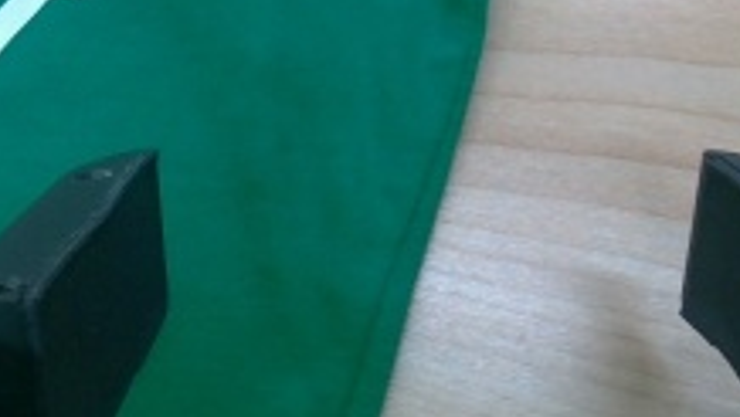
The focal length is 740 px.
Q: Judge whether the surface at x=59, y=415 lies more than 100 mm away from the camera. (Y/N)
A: N.
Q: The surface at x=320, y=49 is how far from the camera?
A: 136 mm.
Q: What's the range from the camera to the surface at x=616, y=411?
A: 112 mm.
